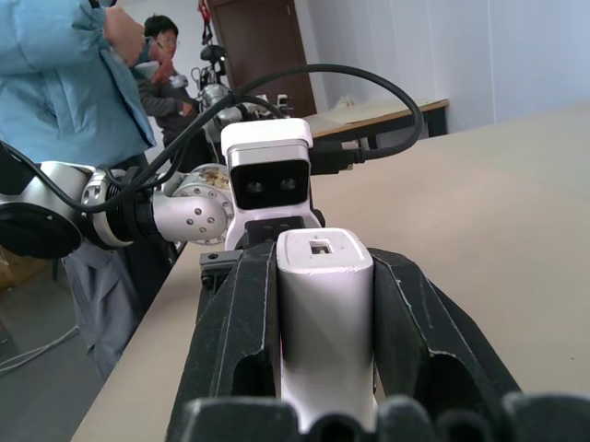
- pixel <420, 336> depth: 2.4 inches.
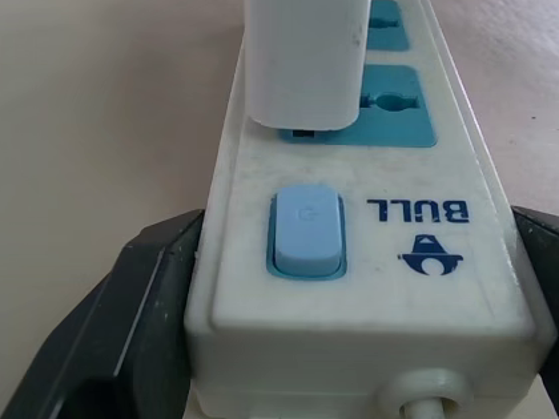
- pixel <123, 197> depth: 5.4 inches.
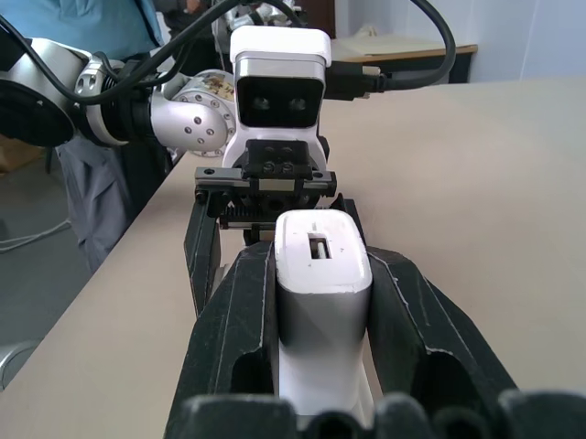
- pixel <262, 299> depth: 2.6 inches.
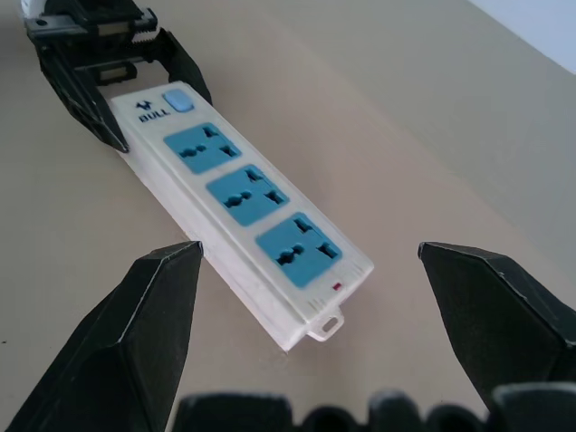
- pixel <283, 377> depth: 7.5 inches.
